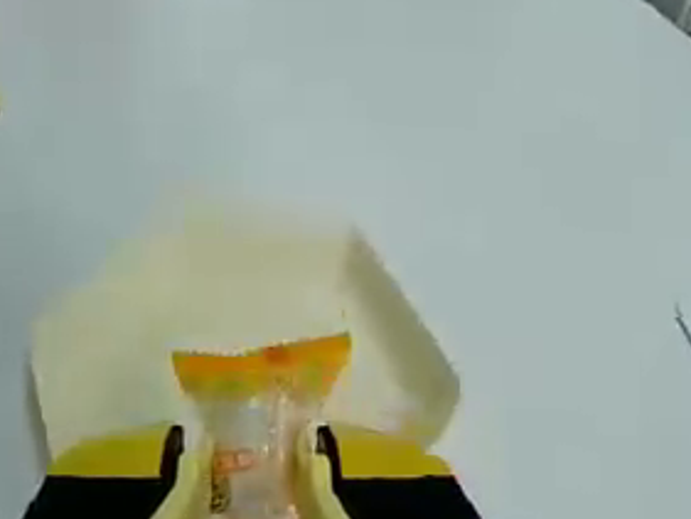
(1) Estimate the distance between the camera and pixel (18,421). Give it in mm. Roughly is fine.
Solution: 232 mm
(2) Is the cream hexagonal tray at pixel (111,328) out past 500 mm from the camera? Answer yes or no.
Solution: No
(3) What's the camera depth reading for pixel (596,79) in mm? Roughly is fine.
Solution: 570 mm
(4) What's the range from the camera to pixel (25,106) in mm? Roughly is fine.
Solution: 384 mm
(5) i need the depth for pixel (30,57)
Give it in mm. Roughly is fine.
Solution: 430 mm
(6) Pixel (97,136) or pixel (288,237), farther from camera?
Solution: Pixel (97,136)
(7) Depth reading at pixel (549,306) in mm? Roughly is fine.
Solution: 343 mm
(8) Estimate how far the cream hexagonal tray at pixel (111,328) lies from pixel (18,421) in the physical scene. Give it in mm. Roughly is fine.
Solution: 77 mm
